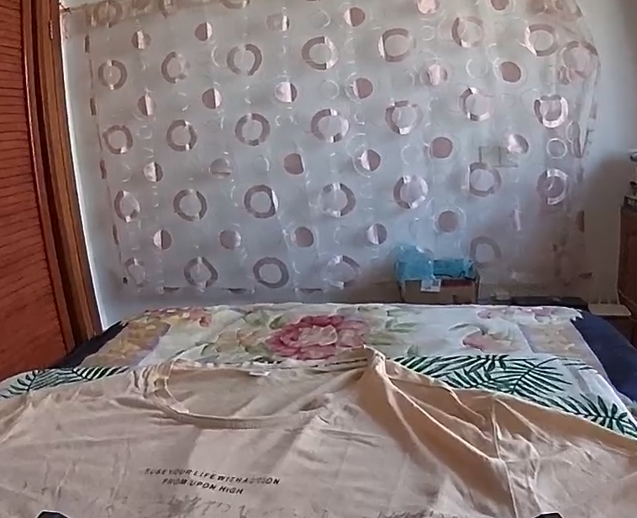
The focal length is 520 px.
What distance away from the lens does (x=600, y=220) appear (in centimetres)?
204.9

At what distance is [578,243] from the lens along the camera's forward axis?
206.9cm

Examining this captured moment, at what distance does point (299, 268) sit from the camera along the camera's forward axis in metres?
2.276

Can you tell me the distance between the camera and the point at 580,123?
1.968 meters

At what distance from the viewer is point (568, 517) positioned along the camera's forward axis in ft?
0.866

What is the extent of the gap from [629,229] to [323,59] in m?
1.468

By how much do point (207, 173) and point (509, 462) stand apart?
2.089 meters

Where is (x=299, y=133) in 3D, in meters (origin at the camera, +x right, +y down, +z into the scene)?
(-0.076, -0.537, 2.167)

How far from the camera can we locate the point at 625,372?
103.5cm

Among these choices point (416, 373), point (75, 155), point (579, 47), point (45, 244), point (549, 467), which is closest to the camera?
point (549, 467)

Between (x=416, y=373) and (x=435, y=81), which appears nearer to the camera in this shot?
(x=416, y=373)

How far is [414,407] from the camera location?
0.406m

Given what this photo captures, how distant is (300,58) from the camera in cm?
210.1

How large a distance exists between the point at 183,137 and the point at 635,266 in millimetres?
2013

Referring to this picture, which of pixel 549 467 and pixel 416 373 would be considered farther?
pixel 416 373

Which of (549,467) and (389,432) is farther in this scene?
(389,432)

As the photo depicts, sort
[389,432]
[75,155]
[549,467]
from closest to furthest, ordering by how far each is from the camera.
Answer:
[549,467] < [389,432] < [75,155]

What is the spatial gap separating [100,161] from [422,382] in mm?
2236

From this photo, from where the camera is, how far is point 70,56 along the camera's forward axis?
220.9 centimetres

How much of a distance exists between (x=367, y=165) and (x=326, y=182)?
0.612ft

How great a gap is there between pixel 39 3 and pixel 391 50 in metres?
1.349

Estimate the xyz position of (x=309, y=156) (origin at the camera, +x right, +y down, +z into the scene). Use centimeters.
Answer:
(-3.5, -43.6, 218.2)

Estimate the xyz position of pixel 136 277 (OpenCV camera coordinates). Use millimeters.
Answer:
(-868, 69, 2394)
